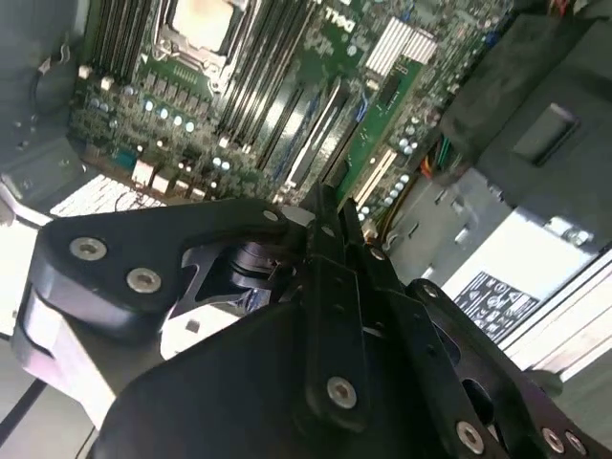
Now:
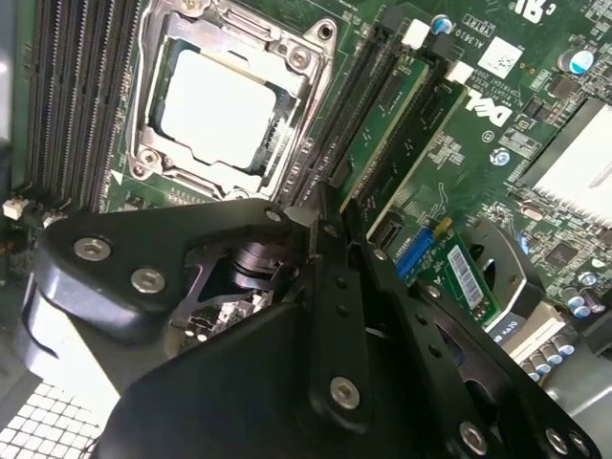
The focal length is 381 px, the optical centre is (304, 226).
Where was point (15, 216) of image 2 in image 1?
[85, 76]
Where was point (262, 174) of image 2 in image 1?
[226, 56]
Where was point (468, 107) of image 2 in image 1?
[332, 20]
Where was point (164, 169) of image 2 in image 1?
[172, 52]
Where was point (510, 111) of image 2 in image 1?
[354, 23]
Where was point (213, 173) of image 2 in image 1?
[199, 55]
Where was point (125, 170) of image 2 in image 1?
[149, 54]
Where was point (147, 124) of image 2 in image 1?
[165, 23]
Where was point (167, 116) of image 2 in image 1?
[176, 17]
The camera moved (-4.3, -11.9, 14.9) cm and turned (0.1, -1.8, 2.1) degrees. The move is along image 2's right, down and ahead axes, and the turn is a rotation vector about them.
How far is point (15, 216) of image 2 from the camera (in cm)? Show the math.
In image 1: (85, 76)
Lens distortion: small
Corrected for the turn = (85, 76) rotated by (-0.1, 1.8, -2.1) degrees = (96, 87)
Disparity in y = 87 - 216 = -129 px
Pixels from centre = 87 - 226 = -139 px
Depth = (focal length · move down - pixels from centre · move ahead) / disparity = (381 · (-11.9) - (-139) · 14.9) / (-129) = (-4533.9 - (-2071.1)) / (-129) = -2462.8 / (-129) = 19.1 cm
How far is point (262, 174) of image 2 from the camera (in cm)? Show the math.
In image 1: (226, 56)
Lens distortion: small
Corrected for the turn = (226, 56) rotated by (-0.1, 1.8, -2.1) degrees = (232, 61)
Disparity in y = 61 - 174 = -113 px
Pixels from centre = 61 - 226 = -165 px
Depth = (focal length · move down - pixels from centre · move ahead) / disparity = (381 · (-11.9) - (-165) · 14.9) / (-113) = (-4533.9 - (-2458.5)) / (-113) = -2075.4 / (-113) = 18.4 cm
